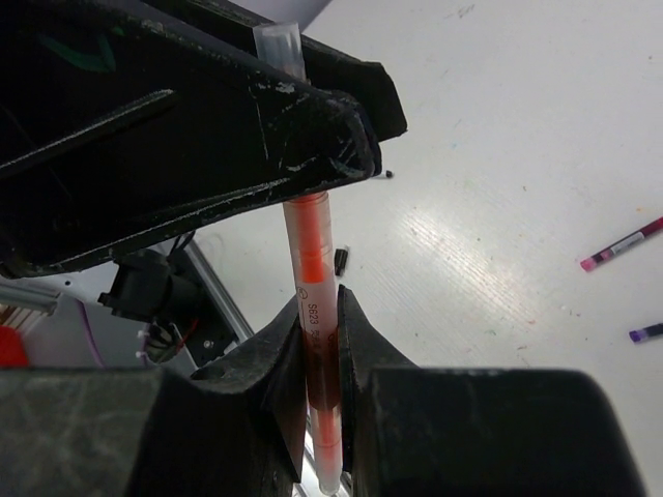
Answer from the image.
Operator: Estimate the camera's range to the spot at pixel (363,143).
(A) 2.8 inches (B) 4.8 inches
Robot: (A)
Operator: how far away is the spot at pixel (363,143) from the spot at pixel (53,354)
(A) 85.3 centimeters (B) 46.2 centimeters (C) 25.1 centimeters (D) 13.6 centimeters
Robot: (A)
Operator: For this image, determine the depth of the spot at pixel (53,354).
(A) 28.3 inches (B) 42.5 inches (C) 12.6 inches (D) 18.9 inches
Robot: (A)
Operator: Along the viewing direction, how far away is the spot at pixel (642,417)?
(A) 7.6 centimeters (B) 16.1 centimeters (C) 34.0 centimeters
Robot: (C)
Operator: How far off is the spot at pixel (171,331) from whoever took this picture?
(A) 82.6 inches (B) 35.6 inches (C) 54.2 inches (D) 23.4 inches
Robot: (D)
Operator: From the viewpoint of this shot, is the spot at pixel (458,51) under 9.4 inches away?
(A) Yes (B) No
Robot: (B)
